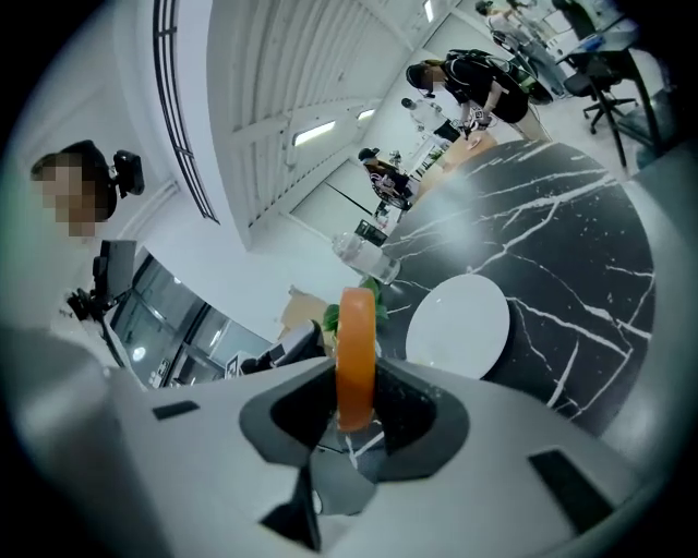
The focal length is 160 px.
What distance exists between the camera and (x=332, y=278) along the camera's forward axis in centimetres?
333.4

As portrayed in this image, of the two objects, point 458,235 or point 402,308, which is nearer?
point 458,235

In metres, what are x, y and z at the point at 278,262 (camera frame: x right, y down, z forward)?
(-1.444, -0.304, 3.040)

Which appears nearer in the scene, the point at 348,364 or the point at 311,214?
the point at 348,364

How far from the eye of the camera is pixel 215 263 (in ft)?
8.42

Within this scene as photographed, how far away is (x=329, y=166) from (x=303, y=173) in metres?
1.16

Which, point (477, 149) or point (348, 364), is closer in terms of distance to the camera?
point (348, 364)

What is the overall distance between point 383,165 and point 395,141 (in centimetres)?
400.1

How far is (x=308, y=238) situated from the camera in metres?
3.41

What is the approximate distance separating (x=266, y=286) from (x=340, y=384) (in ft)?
10.43

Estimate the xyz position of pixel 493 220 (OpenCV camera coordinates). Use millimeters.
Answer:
(218, -89, 203)

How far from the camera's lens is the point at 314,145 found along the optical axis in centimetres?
306.0

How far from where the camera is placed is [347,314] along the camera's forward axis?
0.10m

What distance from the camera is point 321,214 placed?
12.997 ft

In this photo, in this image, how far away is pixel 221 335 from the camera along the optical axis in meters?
2.50

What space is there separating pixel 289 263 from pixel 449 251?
10.443ft

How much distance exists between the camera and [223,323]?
2569mm

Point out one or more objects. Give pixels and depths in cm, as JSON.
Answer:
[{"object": "plate", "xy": [459, 324], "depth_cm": 17.9}, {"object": "crust", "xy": [357, 350], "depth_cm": 9.0}]
